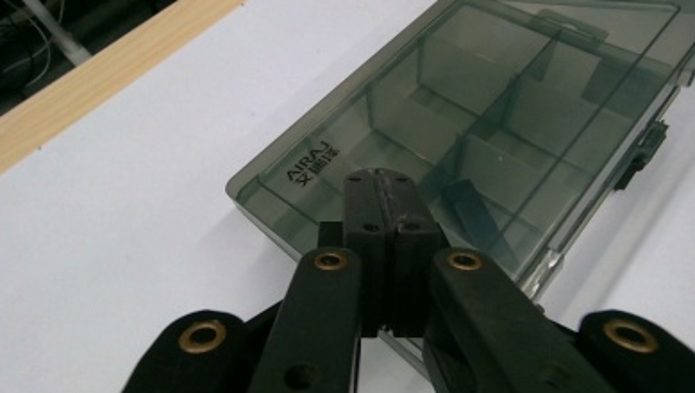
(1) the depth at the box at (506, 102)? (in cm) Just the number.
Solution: 21.4
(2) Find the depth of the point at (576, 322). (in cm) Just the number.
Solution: 17.9
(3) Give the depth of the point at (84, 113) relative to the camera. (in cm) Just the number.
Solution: 32.8
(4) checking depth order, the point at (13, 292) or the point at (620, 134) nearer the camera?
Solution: point at (620, 134)
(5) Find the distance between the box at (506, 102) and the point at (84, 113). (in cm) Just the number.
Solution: 33.2
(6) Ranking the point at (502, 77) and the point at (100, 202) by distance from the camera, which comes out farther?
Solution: point at (100, 202)
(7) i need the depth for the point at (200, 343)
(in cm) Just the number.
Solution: 6.0
